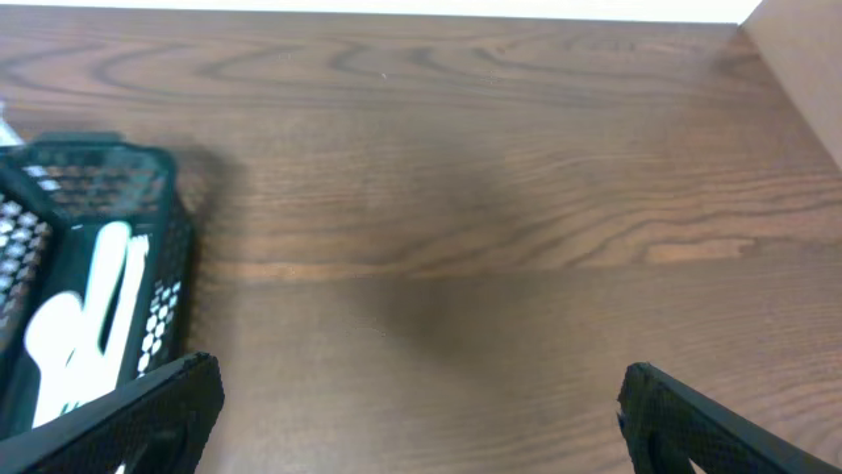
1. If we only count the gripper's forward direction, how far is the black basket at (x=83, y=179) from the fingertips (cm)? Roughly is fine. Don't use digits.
Twenty-two centimetres
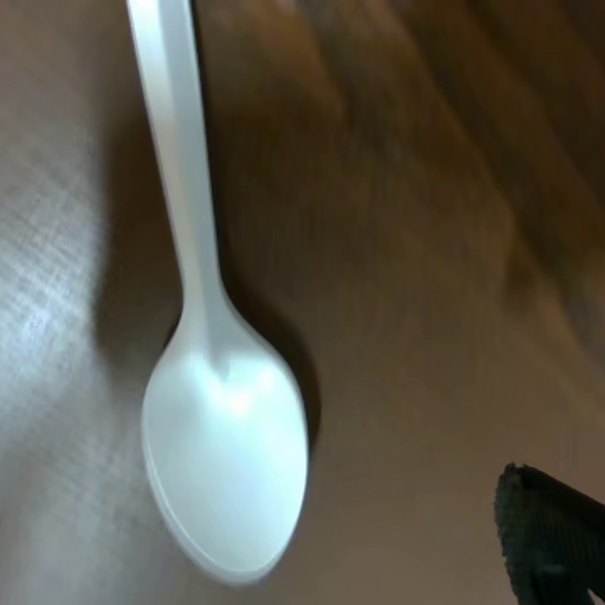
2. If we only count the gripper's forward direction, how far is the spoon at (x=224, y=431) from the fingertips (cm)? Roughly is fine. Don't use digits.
Three centimetres
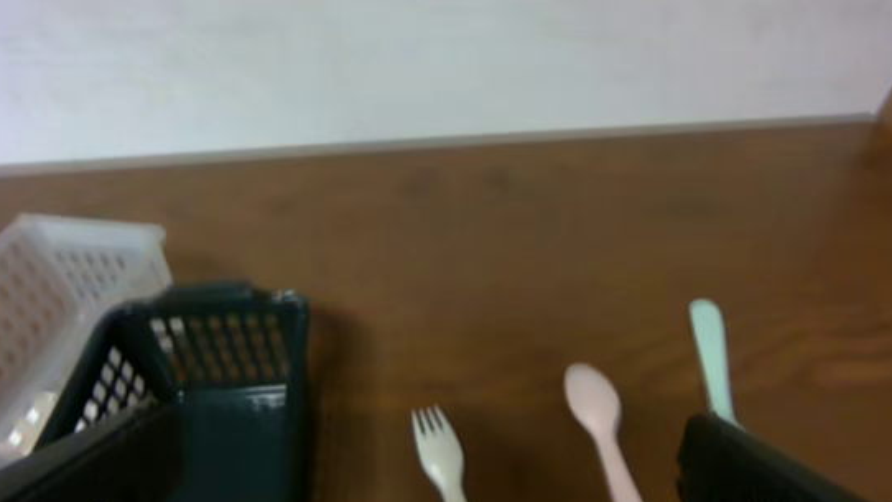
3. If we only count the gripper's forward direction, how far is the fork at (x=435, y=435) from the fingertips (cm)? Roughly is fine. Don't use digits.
Nineteen centimetres
